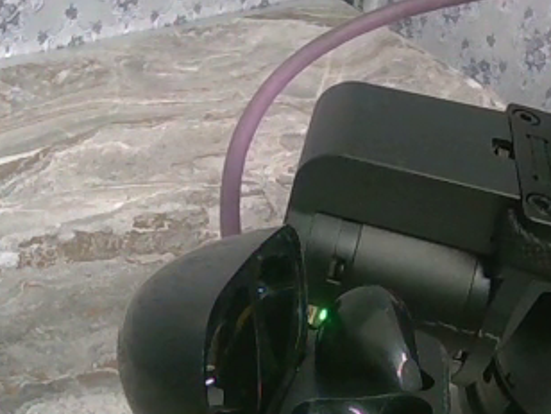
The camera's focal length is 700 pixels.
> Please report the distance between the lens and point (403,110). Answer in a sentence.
It's 0.174 metres away.
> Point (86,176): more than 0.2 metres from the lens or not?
yes
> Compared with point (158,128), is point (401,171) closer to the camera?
yes
